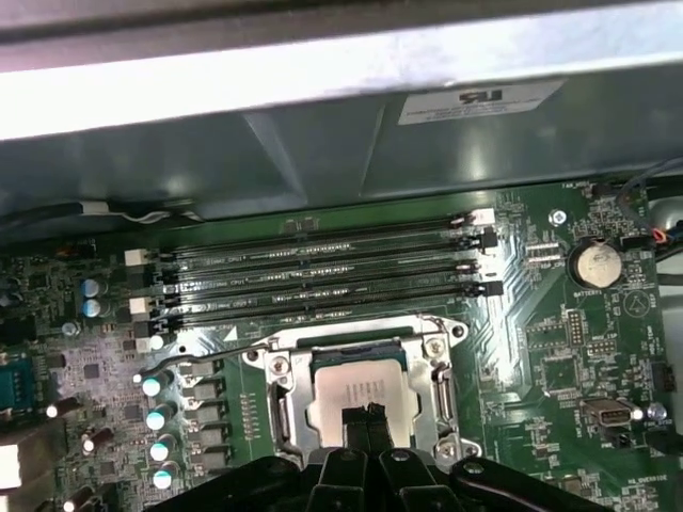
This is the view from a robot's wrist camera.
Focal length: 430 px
Please compute the straight-line distance between the green motherboard at x=555, y=353 and point x=220, y=322. [centimetres] Reply in plain English.
approx 15.4cm

Tell me the distance from the viewpoint to the green motherboard at x=555, y=353. [centimetres] Reply in plain English.
Maybe 19.4cm.

Find the real distance, not the image one, between point x=460, y=268 and point x=200, y=141. [centimetres] Reply in plain English.
Looks like 13.0cm.

How far does point x=397, y=190 lie from the point of view of this shot? [centimetres] Reply in plain English.
I'd estimate 18.3cm.

